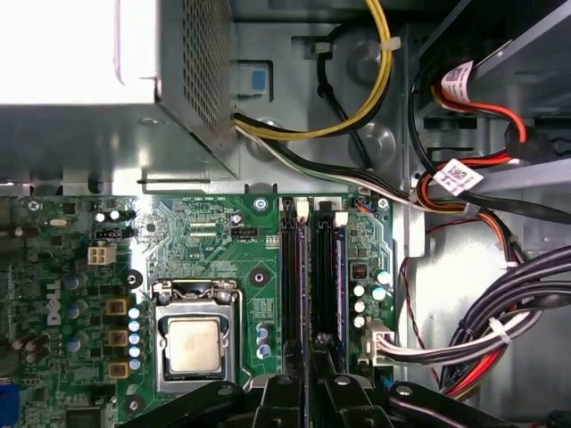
Farther one, the surface at 558,334 or the surface at 549,67? Reply in plain English.
It's the surface at 558,334.
Work out which of the surface at 182,40 and the surface at 386,186 is closer to the camera. Reply in plain English.
The surface at 182,40 sits closer.
In this picture, how far from the camera is the surface at 390,292? Reply in plain English.
21cm from the camera.
Give the depth of the surface at 20,227 relative to the camera. Reply in plain English.
It's 21cm away.
